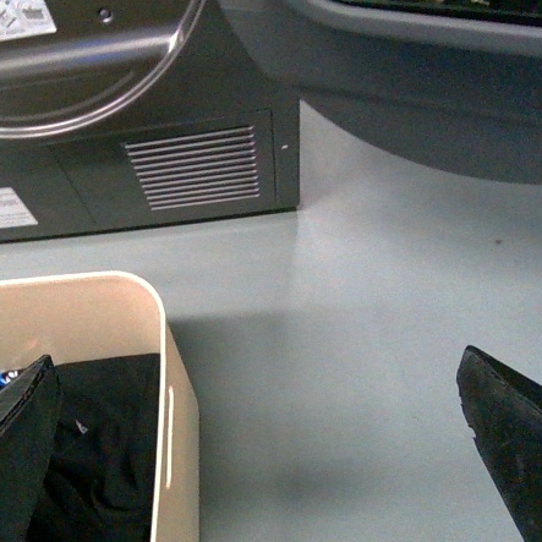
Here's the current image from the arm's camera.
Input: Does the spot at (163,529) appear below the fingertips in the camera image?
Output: Yes.
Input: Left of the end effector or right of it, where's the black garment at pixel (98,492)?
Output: Left.
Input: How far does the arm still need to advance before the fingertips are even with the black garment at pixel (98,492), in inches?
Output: ~8.2 in.
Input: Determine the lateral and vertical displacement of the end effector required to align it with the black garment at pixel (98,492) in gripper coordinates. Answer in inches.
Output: Left by 4.4 in, down by 14.0 in.
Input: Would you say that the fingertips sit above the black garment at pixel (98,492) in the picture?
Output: Yes.
